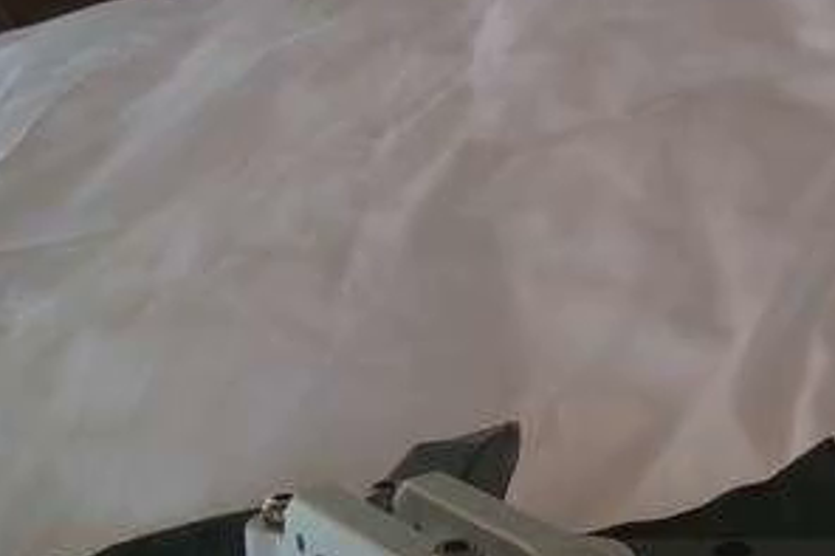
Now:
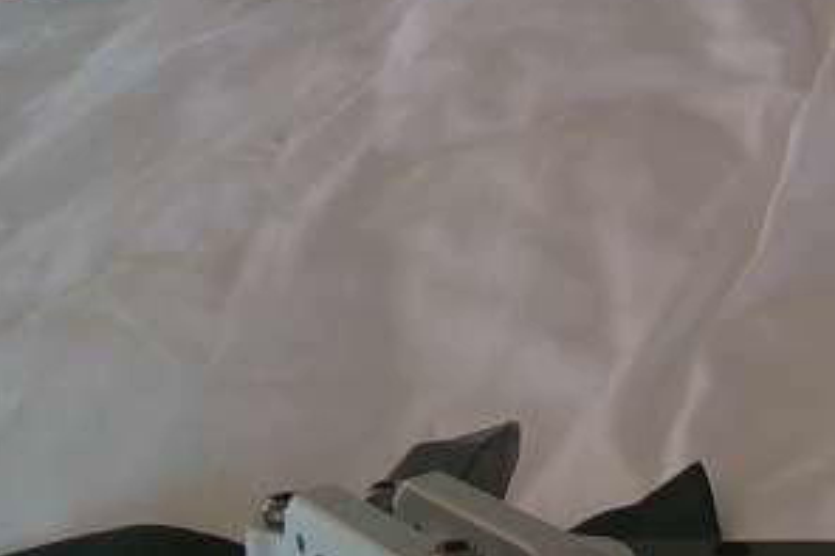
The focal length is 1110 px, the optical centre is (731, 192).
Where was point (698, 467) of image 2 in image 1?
[831, 442]
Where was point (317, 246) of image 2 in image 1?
[423, 236]
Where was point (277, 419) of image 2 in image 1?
[398, 403]
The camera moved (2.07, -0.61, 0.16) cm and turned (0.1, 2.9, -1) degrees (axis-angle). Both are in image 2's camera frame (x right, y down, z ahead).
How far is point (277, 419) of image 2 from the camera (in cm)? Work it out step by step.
In image 1: (398, 403)
Lens distortion: small
Corrected for the turn = (398, 403) rotated by (-0.1, -2.9, 1) degrees = (332, 402)
Parallax in x = 332 − 277 = 55 px
Pixels from centre = 332 − 731 = -399 px
Depth = (focal length × move right − pixels from centre × move ahead) / parallax = (1110 × 2.07 − (-399) × 0.16) / 55 = (2297.7 − (-63.84)) / 55 = 2361.54 / 55 = 42.9 cm
